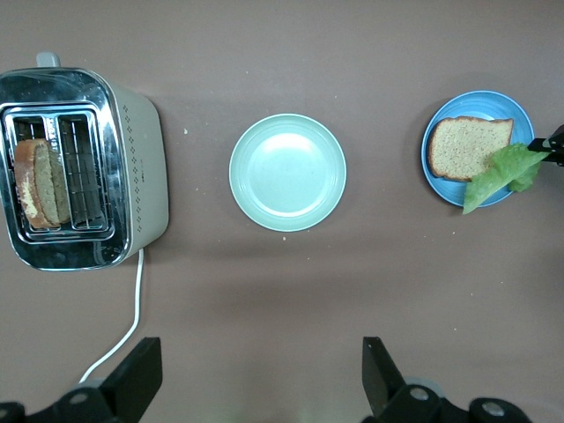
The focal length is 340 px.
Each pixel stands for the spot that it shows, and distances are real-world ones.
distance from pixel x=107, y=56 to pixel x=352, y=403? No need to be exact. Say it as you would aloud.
seventy-eight centimetres
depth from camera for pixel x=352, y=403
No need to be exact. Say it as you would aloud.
sixty-eight centimetres
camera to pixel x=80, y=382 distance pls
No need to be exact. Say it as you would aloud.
sixty-five centimetres
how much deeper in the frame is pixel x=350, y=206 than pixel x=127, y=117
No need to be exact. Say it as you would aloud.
eighteen centimetres
